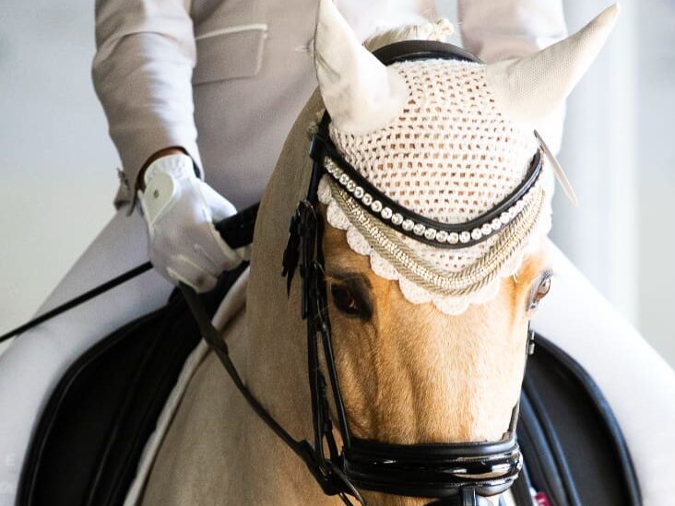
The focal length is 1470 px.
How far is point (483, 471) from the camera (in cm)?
120.6
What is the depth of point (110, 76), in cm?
181.3
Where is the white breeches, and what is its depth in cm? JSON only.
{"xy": [123, 248], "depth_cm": 190.3}
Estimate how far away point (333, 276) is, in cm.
124.7
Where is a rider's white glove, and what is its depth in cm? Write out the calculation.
Location: (184, 224)
Edges: (162, 158), (208, 288)
Apparent size = sqrt((208 - 162)**2 + (288 - 158)**2) = 138 px
Physical size ~ 15.0 cm
Distance = focal length * physical size / apparent size = 1470 * 15.0 / 138 = 159.8 cm
